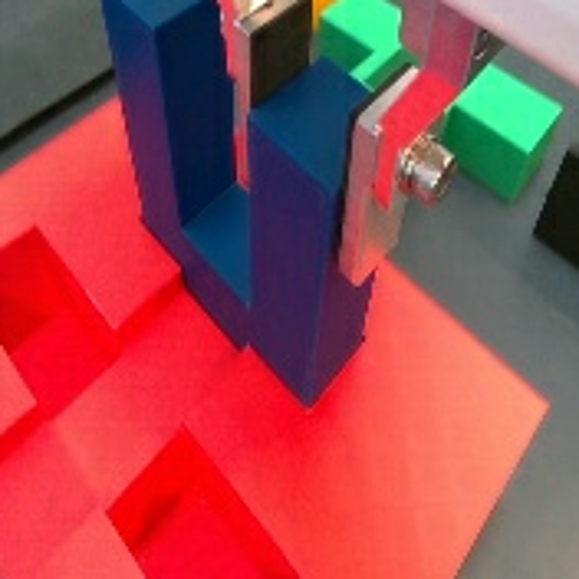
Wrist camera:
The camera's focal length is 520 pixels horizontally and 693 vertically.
Operator: Which is nearer to us in this shot, point (x=574, y=373) or point (x=370, y=169)?
Robot: Point (x=370, y=169).
Operator: Tell me how far it is between point (x=291, y=465) and point (x=544, y=205).
Robot: 20.1 centimeters.
Operator: how far is it point (x=182, y=347) to point (x=340, y=120)
Robot: 10.4 centimeters.
